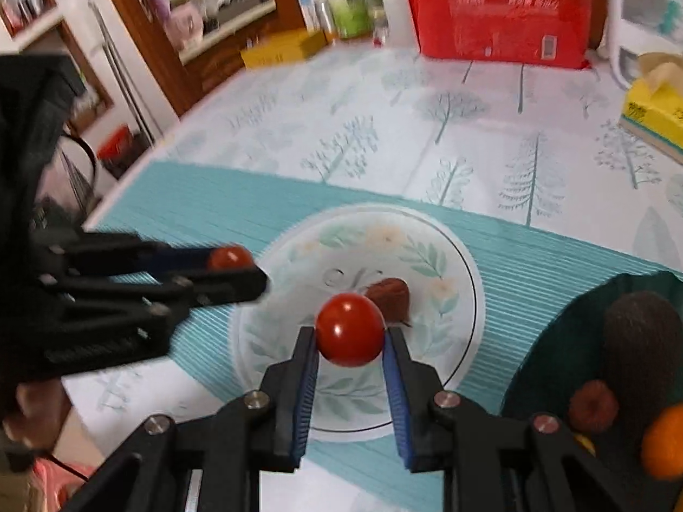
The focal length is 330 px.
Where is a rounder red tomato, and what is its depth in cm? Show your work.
Location: (350, 330)
Edges: (349, 293), (349, 367)
Size in the image = 367 - 293 = 74 px
True size ~ 2.7 cm
Distance from the camera = focal length * true size / size in the image = 330 * 2.7 / 74 = 12.0 cm
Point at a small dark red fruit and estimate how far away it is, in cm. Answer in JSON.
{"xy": [593, 407], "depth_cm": 13.1}
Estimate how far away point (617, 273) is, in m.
0.198
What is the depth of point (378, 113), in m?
0.402
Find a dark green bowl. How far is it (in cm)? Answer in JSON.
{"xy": [533, 365], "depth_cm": 16.2}
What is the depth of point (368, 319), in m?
0.115
